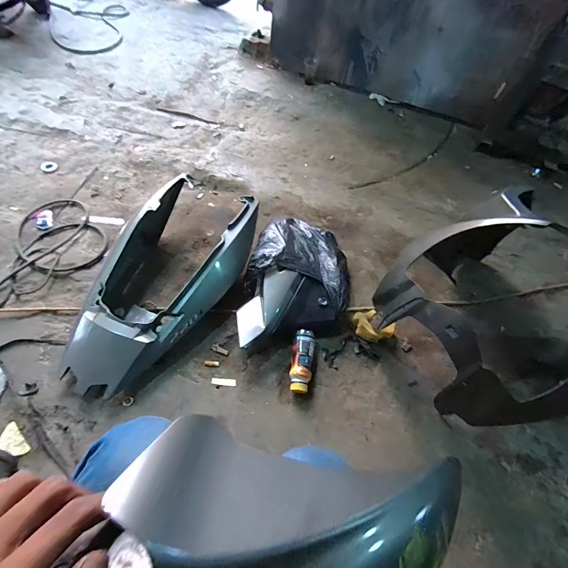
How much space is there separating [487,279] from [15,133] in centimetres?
176.6

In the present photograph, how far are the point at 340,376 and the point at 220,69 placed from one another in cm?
160.1

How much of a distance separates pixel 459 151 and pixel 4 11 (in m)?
2.281

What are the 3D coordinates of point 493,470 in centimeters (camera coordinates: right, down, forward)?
(45.3, 40.4, 65.6)

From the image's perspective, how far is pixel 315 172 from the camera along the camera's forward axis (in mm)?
1171

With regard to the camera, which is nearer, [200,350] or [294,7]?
[200,350]

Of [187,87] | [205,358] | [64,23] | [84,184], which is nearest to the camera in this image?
[205,358]

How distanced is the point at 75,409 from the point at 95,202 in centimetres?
67.2

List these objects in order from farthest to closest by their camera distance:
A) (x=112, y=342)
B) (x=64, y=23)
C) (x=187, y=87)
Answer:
(x=64, y=23)
(x=187, y=87)
(x=112, y=342)

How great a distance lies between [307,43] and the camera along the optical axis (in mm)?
1380

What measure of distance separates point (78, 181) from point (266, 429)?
1033mm

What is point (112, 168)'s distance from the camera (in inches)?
42.26

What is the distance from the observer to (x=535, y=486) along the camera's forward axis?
0.660 m

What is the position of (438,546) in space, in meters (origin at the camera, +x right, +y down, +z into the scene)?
(0.118, 0.200, 0.231)

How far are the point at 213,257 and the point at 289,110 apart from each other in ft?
3.169

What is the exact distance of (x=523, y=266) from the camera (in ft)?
3.379

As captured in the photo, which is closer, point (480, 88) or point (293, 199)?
point (293, 199)

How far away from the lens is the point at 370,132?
4.516ft

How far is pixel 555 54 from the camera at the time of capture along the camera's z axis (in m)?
1.102

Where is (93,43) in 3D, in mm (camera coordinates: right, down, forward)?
(-1011, -1280, 1610)

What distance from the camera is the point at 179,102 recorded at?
138.2 cm

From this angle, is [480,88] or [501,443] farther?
[480,88]

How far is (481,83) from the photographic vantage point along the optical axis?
1.294m
